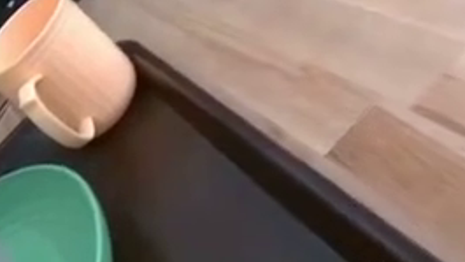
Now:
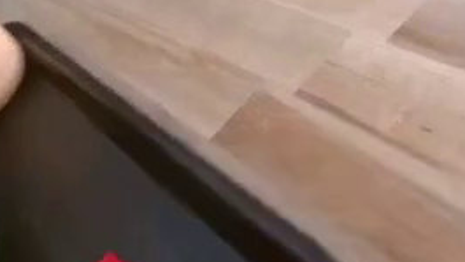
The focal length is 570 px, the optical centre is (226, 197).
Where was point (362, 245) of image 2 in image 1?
out of view
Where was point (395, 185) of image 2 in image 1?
out of view
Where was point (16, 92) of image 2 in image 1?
[128, 107]
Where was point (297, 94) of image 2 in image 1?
[414, 109]
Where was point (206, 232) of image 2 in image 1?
[324, 250]
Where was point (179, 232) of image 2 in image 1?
[297, 249]
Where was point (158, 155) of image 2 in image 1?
[274, 172]
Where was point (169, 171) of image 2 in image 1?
[284, 188]
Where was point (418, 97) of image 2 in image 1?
out of view
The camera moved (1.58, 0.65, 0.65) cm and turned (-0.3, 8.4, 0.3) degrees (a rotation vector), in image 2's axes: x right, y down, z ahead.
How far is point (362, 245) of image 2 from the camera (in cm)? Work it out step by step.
In image 1: out of view, so can't triangulate
Estimated depth ≈ 22.3 cm
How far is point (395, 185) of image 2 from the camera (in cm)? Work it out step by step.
In image 1: out of view, so can't triangulate
Estimated depth ≈ 23.1 cm
